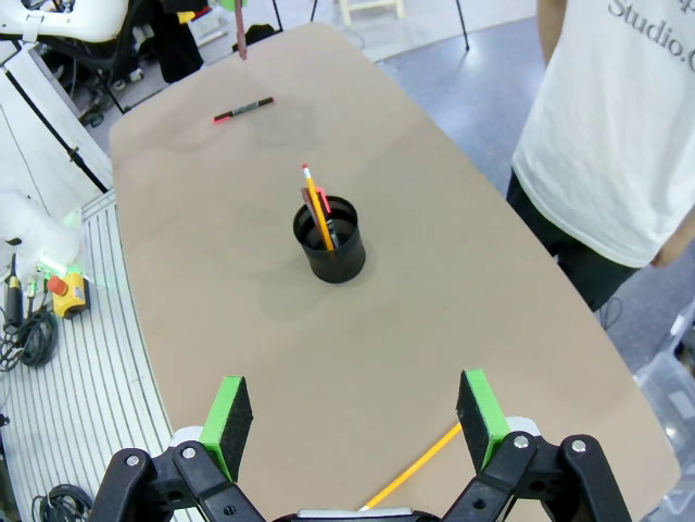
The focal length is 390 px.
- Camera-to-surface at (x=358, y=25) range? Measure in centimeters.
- ~240.8 centimetres
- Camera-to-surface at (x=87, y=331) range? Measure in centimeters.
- ~73.6 centimetres
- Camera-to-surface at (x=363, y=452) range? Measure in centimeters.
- ~45.7 centimetres
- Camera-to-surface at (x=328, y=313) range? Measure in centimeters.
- ~54.1 centimetres
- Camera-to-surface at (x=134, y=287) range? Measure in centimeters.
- ~60.4 centimetres
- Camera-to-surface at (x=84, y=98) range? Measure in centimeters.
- ~259.2 centimetres
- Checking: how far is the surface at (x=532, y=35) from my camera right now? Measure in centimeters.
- ~219.4 centimetres
